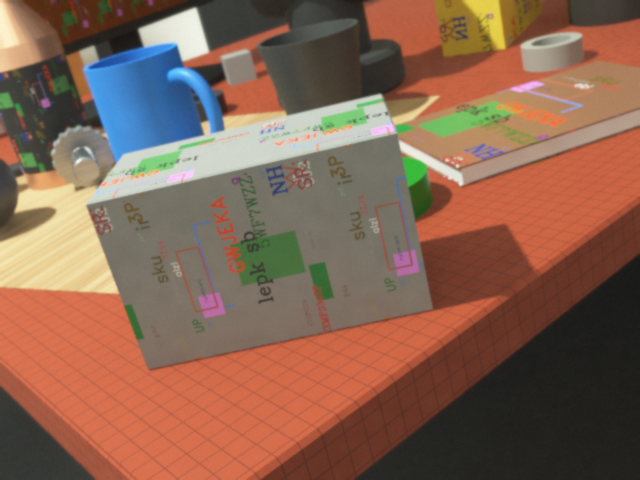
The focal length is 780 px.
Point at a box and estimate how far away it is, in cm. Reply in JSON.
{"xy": [263, 233], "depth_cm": 31.2}
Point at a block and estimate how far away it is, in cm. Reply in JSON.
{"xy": [238, 67], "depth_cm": 89.6}
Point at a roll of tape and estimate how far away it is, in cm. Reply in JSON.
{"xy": [552, 54], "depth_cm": 62.7}
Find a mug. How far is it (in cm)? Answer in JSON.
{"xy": [150, 99], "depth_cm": 52.7}
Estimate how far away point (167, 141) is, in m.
0.539
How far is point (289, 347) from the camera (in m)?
0.326
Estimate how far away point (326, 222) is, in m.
0.310
